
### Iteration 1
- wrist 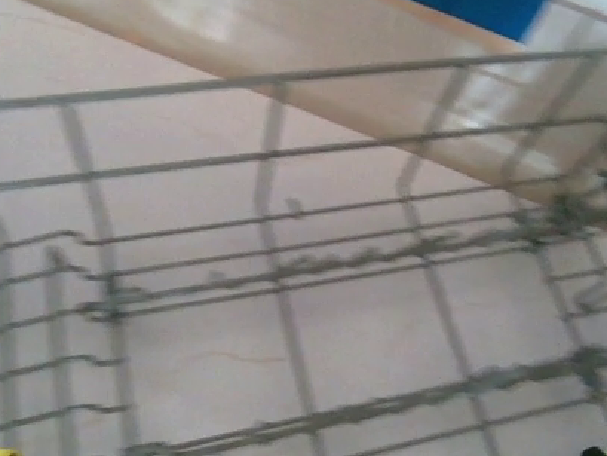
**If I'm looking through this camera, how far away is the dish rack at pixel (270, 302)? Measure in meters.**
0.410

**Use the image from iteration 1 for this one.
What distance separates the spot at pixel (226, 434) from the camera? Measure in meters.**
0.352

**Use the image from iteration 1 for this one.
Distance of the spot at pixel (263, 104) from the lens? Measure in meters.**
0.512


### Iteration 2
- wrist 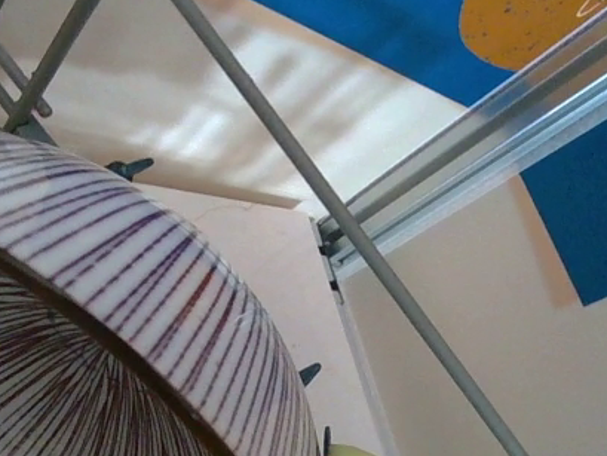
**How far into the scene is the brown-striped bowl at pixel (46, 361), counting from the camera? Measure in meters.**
0.124

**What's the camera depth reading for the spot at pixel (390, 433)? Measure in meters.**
0.429

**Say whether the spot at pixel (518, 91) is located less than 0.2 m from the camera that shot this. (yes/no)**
No

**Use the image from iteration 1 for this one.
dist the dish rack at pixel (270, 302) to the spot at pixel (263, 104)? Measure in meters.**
0.189

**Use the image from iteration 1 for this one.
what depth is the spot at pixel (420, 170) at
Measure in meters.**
0.491

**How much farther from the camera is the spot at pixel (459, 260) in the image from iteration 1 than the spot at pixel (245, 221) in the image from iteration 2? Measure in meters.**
0.058

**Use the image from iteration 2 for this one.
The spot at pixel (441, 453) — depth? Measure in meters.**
0.403

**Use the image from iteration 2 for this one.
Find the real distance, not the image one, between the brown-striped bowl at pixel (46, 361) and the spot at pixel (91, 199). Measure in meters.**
0.073

